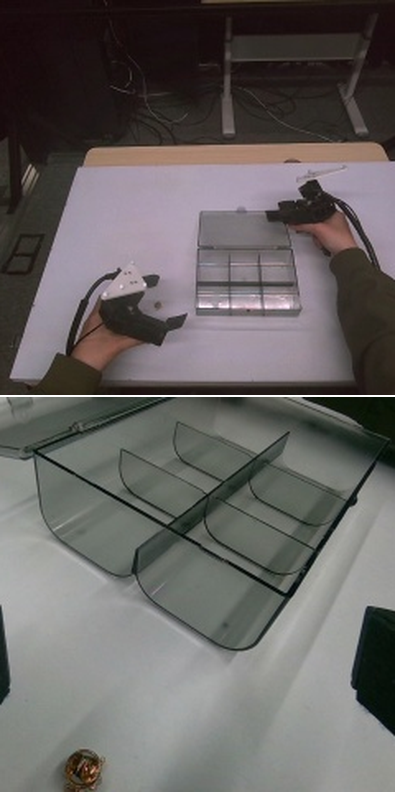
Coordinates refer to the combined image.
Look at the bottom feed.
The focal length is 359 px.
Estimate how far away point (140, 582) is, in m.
0.16
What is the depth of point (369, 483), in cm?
28.2
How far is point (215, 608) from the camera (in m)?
0.14
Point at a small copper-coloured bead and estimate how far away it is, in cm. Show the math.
Position in the image: (83, 768)
Edges: (65, 770), (101, 770)
Size in the image = 101 − 65 = 36 px
Real size ≈ 1.2 cm
Depth = focal length × real size / size in the image = 359 × 1.2 / 36 = 12.0 cm
